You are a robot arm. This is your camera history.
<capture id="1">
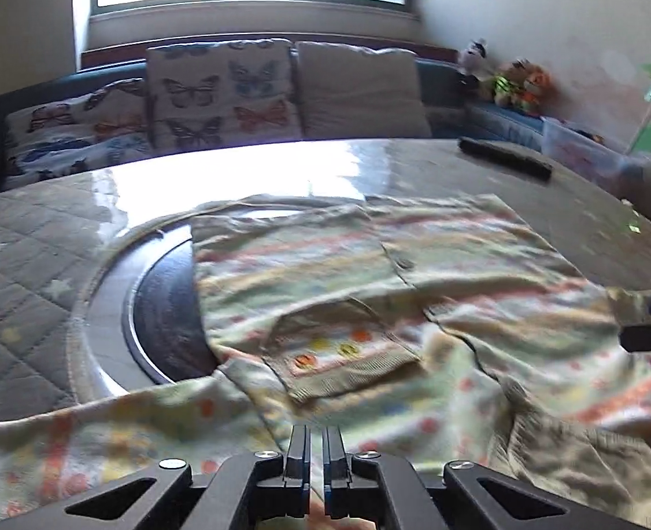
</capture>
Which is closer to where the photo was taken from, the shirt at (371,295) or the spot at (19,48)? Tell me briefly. Looks like the shirt at (371,295).
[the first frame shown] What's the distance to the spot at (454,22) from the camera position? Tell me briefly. Roughly 2302mm from the viewpoint.
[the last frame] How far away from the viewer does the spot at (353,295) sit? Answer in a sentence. The spot at (353,295) sits about 290mm away.
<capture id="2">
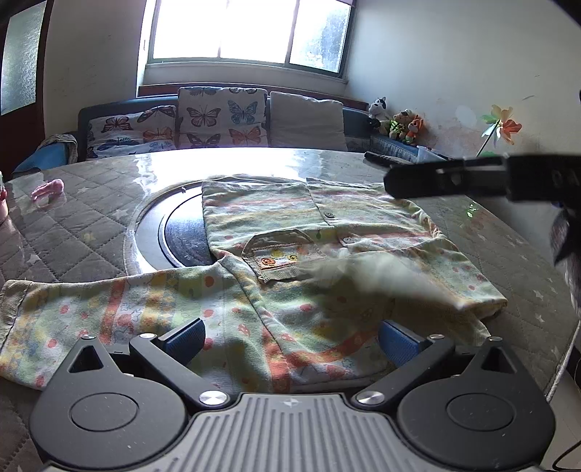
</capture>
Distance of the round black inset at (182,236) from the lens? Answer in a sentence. That's 279mm.
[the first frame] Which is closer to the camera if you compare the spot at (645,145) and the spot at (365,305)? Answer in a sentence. The spot at (365,305) is nearer the lens.
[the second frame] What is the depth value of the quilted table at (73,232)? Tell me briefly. Roughly 244mm.
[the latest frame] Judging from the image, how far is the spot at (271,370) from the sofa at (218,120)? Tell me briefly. About 1731mm, straight-line.
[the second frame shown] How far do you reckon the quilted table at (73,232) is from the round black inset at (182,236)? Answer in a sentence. They're about 147mm apart.
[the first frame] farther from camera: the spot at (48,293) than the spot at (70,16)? No
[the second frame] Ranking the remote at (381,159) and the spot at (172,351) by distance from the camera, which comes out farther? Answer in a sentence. The remote at (381,159) sits farther back.
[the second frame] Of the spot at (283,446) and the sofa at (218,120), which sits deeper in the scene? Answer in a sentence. The sofa at (218,120), it's more distant.
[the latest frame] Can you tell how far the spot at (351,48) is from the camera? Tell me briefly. Estimated at 2313mm.
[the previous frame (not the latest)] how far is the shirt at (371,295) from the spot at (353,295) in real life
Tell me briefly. Around 12mm.
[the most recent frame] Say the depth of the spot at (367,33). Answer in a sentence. Its depth is about 2027mm.
